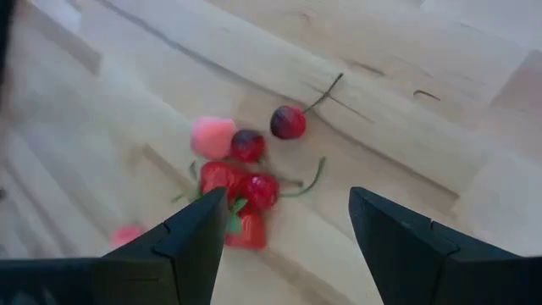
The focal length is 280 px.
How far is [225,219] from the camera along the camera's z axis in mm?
96

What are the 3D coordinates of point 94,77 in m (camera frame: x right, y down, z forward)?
(-0.184, -0.077, 0.286)

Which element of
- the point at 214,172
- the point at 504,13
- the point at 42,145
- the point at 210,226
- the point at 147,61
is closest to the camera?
the point at 210,226

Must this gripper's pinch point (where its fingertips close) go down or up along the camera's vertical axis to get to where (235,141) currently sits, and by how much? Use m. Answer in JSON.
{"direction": "up", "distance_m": 0.025}

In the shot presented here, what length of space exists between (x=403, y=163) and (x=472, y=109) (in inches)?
1.65

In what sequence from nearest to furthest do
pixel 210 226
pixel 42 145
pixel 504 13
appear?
pixel 210 226
pixel 504 13
pixel 42 145

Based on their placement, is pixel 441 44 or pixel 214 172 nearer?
pixel 441 44

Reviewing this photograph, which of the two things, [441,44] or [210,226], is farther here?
[441,44]

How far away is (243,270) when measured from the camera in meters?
0.209

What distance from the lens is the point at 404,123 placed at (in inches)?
5.99

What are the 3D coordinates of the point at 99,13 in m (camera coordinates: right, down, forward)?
(-0.172, -0.139, 0.276)

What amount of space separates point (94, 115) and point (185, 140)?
0.134 m

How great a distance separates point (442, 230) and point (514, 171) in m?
0.094

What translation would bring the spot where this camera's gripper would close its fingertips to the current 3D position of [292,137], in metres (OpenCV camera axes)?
(0.004, -0.027, 0.062)

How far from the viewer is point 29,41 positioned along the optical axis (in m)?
0.348

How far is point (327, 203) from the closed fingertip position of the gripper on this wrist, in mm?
73

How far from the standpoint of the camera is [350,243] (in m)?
0.170

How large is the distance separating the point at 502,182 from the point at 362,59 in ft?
0.312

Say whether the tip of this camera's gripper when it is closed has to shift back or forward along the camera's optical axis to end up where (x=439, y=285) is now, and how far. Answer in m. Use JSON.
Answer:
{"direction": "back", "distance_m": 0.046}

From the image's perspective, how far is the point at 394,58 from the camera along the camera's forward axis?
15.2cm

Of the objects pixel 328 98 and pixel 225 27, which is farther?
pixel 225 27

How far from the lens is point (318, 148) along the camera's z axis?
0.176 metres

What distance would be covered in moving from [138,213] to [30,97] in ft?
0.799

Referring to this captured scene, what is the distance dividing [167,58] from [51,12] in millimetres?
205

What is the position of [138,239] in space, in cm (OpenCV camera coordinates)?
(-3.1, 2.1, 6.4)

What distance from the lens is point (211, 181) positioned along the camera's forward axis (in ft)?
0.606

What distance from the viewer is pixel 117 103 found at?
0.270 metres
